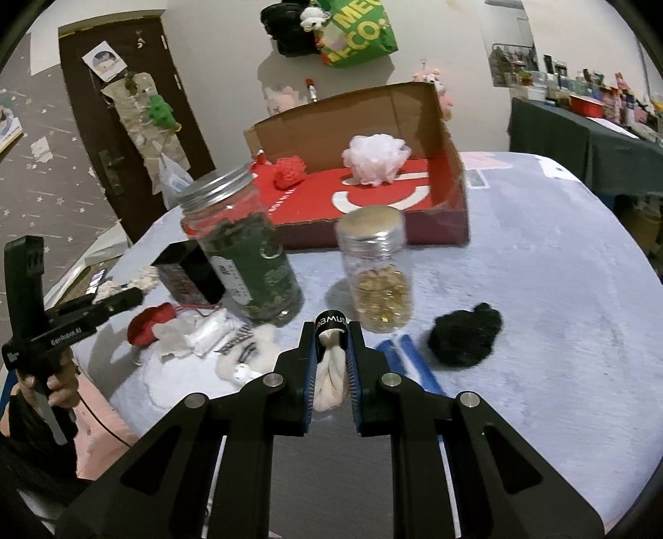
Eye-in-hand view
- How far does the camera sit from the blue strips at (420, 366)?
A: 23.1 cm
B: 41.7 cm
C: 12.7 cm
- C
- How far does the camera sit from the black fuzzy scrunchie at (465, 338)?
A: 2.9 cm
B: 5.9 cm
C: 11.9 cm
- C
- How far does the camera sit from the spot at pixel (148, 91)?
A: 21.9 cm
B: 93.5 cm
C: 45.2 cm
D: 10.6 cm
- B
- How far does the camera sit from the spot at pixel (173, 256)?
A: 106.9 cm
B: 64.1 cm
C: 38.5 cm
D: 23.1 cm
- D
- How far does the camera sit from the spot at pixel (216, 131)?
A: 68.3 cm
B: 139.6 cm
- B
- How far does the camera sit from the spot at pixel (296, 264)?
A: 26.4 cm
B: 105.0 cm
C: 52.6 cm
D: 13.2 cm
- A
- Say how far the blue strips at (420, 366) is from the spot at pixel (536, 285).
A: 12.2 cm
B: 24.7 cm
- A
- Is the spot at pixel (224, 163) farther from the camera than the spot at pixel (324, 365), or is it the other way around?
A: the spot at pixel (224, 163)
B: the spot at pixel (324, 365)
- A
